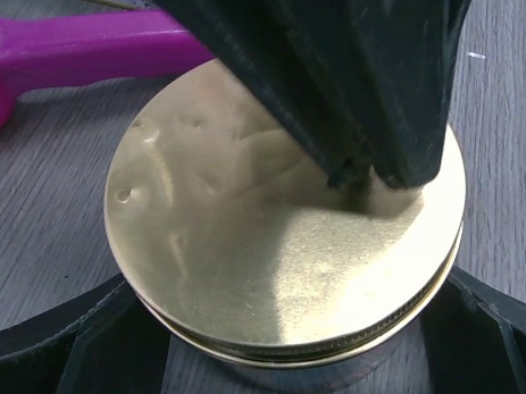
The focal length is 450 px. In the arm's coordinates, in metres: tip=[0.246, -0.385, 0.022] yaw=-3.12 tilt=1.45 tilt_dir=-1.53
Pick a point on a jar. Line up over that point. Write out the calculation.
Jar: at (287, 370)
Where the gripper would land: (300, 263)
Offset right in the picture ≈ 0.003 m
Offset up in the picture ≈ -0.043 m
Picture right, in the arm's axes = (cos(yaw), sin(yaw)) = (cos(-3.12), sin(-3.12)) = (-1.000, -0.022)
Picture up, in the arm's axes = (-sin(yaw), cos(yaw)) = (0.022, -1.000)
Move = offset right · picture right + offset up · picture up = 0.003 · (-1.000, -0.022) + (-0.043) · (0.022, -1.000) = (-0.004, 0.043) m
Goal = tip + move = (0.246, -0.385) + (-0.004, 0.043) = (0.242, -0.342) m
Distance to move = √((-0.004)² + 0.043²) = 0.043 m
Lined up to begin with (within 0.02 m)? 0.043 ≥ 0.02, so no
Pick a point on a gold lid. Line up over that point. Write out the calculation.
Gold lid: at (276, 229)
Where the gripper would land: (300, 263)
Offset right in the picture ≈ 0.004 m
Offset up in the picture ≈ -0.019 m (measured in the arm's xy plane; from this camera angle, the point appears above the landing spot)
Picture right, in the arm's axes = (cos(yaw), sin(yaw)) = (cos(-3.12), sin(-3.12)) = (-1.000, -0.022)
Picture up, in the arm's axes = (-sin(yaw), cos(yaw)) = (0.022, -1.000)
Move = offset right · picture right + offset up · picture up = 0.004 · (-1.000, -0.022) + (-0.019) · (0.022, -1.000) = (-0.004, 0.019) m
Goal = tip + move = (0.246, -0.385) + (-0.004, 0.019) = (0.242, -0.366) m
Distance to move = √((-0.004)² + 0.019²) = 0.019 m
Lined up to begin with (within 0.02 m)? 0.019 < 0.02, so yes
